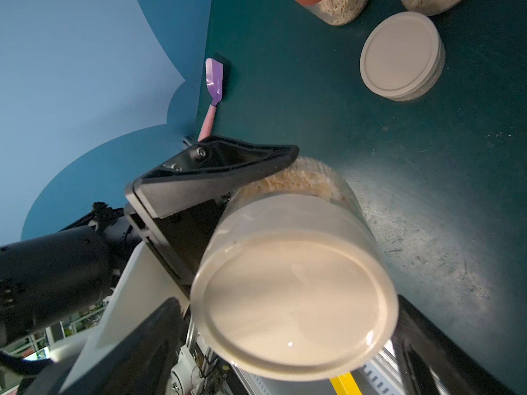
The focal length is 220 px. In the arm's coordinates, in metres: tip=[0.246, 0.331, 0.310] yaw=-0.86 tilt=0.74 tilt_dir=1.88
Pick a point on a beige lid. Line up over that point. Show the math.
Beige lid: at (294, 304)
Spot straight below the gripper: (280, 311)
Gap right in the image ≈ 0.009 m
Gap up in the image ≈ 0.008 m
Image right, in the arm's axes = (cos(yaw), sin(yaw)) = (cos(-0.86), sin(-0.86)) = (0.652, -0.758)
Image up, in the arm's axes = (-sin(yaw), cos(yaw)) = (0.758, 0.652)
Move = gap right * image right + gap up * image up = 0.009 * (0.652, -0.758) + 0.008 * (0.758, 0.652) = (0.012, -0.002) m
Goal = tip + move = (0.246, 0.331) + (0.012, -0.002) = (0.258, 0.329) m
Length of the move = sqrt(0.012^2 + (-0.002)^2) = 0.012 m
Already lined up (within 0.02 m)? 0.012 < 0.02, so yes
